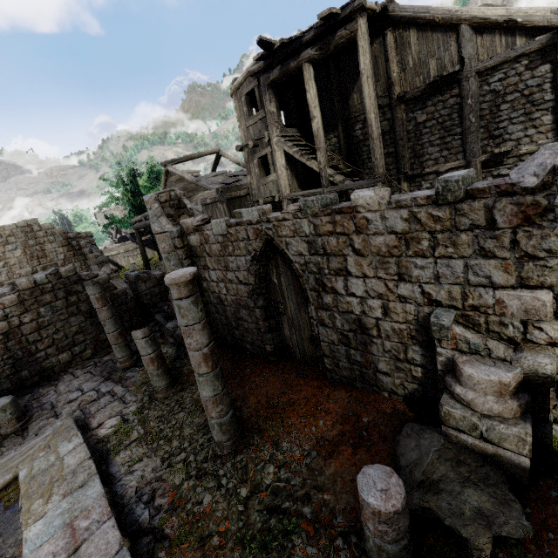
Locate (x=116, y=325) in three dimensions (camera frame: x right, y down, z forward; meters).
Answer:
(-6.08, 1.75, 10.44)

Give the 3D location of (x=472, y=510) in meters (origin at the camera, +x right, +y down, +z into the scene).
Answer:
(2.52, 3.00, 3.62)

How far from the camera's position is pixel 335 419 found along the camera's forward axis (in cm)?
571

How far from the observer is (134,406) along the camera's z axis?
8.26 metres

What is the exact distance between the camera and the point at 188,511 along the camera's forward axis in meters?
4.88

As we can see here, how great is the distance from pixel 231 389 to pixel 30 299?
9282 millimetres

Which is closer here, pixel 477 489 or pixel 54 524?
pixel 477 489

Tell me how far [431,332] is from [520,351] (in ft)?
3.59

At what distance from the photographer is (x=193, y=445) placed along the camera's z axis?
6.19m

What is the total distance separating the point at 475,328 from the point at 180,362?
352 inches

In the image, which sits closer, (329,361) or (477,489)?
(477,489)

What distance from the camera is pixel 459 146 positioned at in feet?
33.8

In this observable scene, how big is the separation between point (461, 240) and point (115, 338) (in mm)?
11194

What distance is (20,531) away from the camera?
18.0 feet

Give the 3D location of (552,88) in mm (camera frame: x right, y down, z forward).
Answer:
(8266, -5761, 8438)

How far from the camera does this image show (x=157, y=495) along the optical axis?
530 centimetres

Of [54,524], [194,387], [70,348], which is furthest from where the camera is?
[70,348]

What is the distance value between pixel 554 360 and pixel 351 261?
3.10 metres

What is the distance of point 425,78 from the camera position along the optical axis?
33.9 feet

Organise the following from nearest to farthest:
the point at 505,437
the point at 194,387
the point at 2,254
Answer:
the point at 505,437 → the point at 194,387 → the point at 2,254

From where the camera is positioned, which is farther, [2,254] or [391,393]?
[2,254]

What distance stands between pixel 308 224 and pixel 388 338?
276cm

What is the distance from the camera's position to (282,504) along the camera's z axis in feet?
14.8
